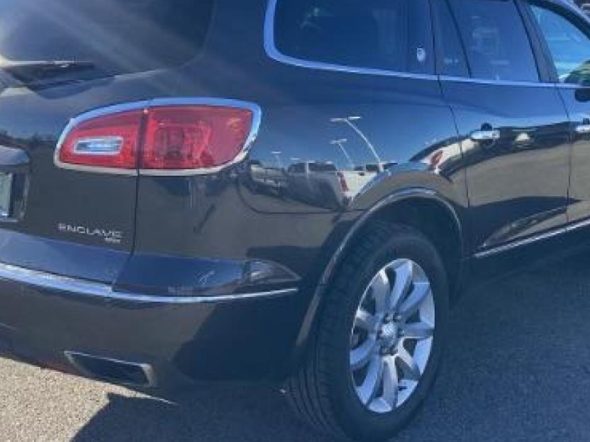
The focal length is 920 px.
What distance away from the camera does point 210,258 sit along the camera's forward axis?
2989 millimetres

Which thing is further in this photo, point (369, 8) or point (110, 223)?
point (369, 8)

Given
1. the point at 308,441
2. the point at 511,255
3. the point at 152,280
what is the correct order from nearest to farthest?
the point at 152,280, the point at 308,441, the point at 511,255

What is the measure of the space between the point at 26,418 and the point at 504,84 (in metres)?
2.59

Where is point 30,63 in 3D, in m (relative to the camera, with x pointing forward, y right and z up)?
(3.28, -0.95, 0.57)

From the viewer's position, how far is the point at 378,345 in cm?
367

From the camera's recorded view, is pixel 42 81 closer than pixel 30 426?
Yes

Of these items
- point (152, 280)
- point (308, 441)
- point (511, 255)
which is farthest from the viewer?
point (511, 255)

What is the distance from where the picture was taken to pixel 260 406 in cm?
398

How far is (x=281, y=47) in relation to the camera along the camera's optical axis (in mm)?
3255

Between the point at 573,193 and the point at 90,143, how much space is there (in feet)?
9.21

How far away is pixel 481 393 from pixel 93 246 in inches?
78.2

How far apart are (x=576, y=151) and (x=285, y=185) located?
7.43 ft

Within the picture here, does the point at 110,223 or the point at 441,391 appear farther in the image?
the point at 441,391

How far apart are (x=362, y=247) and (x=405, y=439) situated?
847 millimetres

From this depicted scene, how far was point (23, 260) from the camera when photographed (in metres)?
3.17

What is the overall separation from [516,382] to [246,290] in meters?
1.79

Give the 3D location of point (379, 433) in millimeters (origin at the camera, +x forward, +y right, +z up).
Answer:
(3629, 328, -825)

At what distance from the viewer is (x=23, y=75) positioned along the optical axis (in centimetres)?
326

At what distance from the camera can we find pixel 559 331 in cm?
497

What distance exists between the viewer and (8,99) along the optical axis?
10.6 ft

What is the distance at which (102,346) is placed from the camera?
303 centimetres

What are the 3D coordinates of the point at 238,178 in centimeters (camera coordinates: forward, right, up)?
(300, -18, 14)
